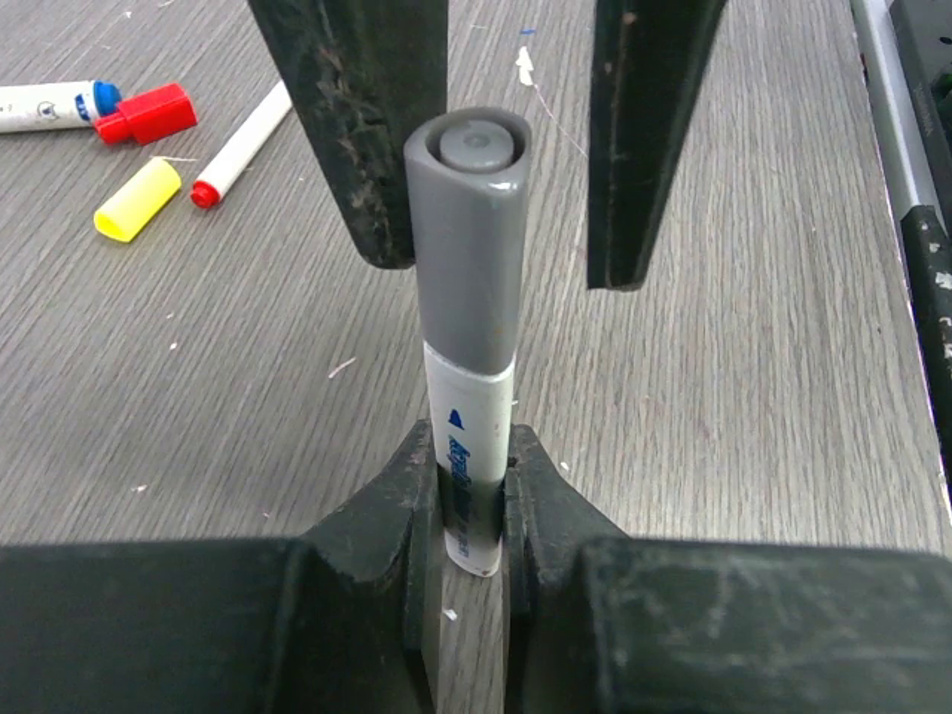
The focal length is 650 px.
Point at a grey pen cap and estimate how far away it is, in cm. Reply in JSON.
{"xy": [466, 152], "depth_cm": 5.8}
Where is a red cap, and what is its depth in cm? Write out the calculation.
Position in the image: (150, 115)
Edge pixels: (100, 135), (189, 101)
Apparent size = sqrt((189 - 100)**2 + (135 - 101)**2) = 95 px
Physical size ~ 3.3 cm
Distance from the camera = focal length * physical size / apparent size = 650 * 3.3 / 95 = 22.6 cm
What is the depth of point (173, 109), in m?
0.23
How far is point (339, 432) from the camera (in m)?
0.18
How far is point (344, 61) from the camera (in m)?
0.06
